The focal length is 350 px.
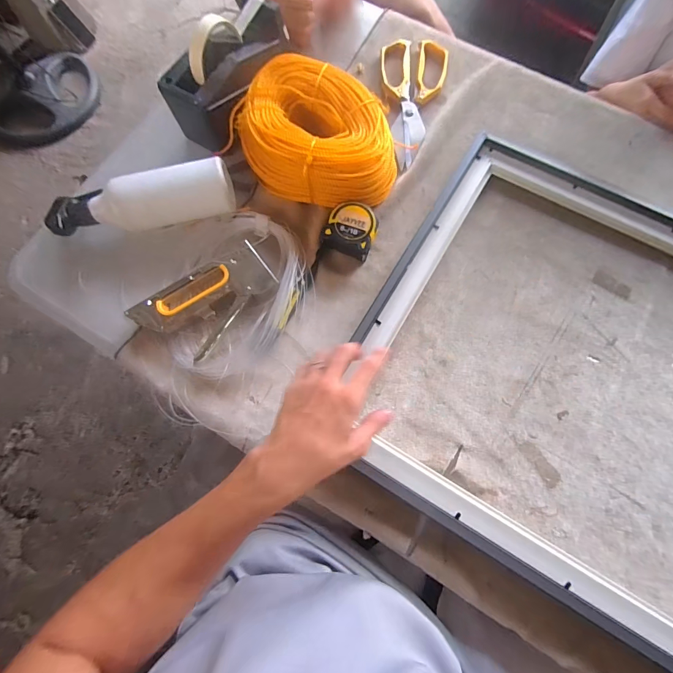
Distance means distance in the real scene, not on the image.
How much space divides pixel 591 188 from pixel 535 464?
0.38 metres

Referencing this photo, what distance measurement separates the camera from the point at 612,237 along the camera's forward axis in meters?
0.46

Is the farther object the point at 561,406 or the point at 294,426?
the point at 561,406

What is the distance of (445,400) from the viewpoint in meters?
0.43

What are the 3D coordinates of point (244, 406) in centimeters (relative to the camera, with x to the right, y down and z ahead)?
(-11.0, 8.6, 43.6)

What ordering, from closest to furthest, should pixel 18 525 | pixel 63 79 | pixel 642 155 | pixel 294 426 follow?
pixel 294 426, pixel 642 155, pixel 18 525, pixel 63 79

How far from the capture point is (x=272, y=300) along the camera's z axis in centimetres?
46.1

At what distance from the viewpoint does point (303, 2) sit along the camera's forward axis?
533mm

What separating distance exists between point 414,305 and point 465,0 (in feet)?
6.49

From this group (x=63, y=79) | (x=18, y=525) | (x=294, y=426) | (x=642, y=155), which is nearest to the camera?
(x=294, y=426)

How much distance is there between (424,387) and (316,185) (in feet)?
0.96

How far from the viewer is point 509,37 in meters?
1.35

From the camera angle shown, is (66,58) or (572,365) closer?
(572,365)

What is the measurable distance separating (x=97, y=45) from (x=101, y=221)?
1873 mm

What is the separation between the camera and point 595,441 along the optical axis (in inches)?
15.76

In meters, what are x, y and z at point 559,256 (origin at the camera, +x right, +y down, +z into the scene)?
(0.302, -0.108, 0.463)

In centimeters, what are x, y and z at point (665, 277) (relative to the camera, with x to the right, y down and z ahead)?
(43.1, -7.8, 44.1)

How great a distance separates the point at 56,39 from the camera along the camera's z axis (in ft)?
5.30

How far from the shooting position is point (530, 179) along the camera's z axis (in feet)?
1.59

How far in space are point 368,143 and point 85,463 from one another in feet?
4.38

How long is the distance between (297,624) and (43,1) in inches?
91.83

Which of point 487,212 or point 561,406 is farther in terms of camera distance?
point 487,212

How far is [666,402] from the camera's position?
0.41 metres
